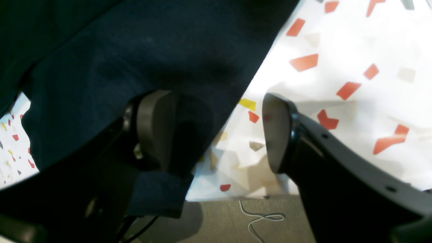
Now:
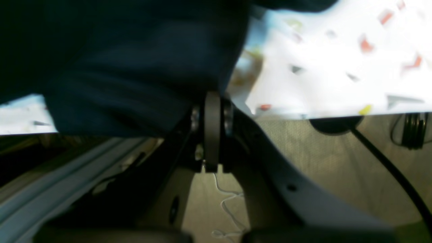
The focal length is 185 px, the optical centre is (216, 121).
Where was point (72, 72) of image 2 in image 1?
[51, 153]
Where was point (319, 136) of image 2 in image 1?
hidden
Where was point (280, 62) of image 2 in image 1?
[240, 139]
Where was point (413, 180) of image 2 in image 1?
out of view
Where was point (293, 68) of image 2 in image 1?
[256, 144]
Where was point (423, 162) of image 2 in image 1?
out of view
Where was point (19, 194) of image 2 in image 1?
out of view
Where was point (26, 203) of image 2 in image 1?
out of view
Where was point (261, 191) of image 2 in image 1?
on the gripper
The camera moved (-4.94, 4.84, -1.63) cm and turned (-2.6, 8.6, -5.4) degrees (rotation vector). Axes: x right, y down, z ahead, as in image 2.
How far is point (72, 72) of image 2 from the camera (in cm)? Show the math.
Same point in image 1: (51, 153)
Lens distortion: small
Corrected for the turn = (51, 153) rotated by (2.6, -8.6, 5.4) degrees = (-8, 129)
Shift in x = -8 - 72 = -80 px
Pixels from centre = -8 - 216 = -224 px
Depth = (focal length * move right - pixels from centre * move ahead) / shift = (185 * (-4.94) - (-224) * (-1.63)) / (-80) = (-913.9 - 365.12) / (-80) = -1279.02 / (-80) = 16.0 cm
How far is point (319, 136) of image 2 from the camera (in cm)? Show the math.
Same point in image 1: hidden, so can't triangulate
Depth by eye: about 88.4 cm
